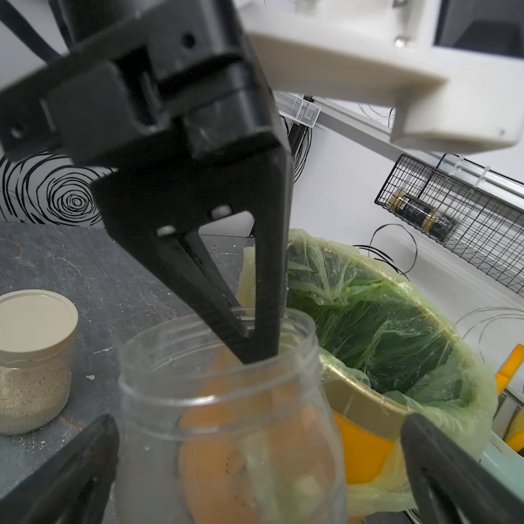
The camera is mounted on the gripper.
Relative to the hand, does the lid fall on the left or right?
Left
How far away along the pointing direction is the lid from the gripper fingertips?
~15.8 centimetres
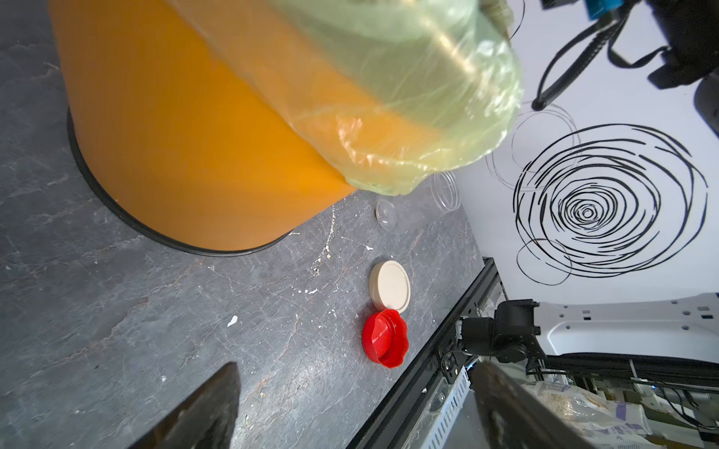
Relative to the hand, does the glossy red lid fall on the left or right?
Right
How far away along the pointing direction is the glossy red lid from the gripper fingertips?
~20.3 centimetres
